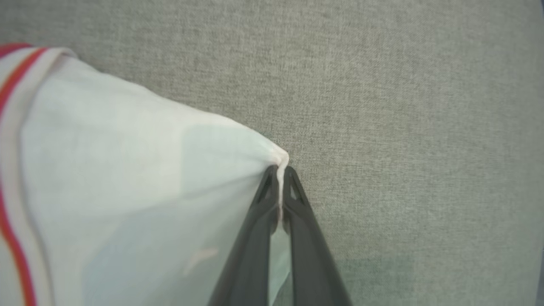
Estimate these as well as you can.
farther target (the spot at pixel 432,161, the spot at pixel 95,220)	spot at pixel 432,161
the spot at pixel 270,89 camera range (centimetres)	9
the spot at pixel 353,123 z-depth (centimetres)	10
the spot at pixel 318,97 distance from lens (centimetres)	10
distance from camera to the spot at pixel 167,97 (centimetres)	8
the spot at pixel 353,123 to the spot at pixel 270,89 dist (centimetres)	4
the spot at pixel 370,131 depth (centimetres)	10
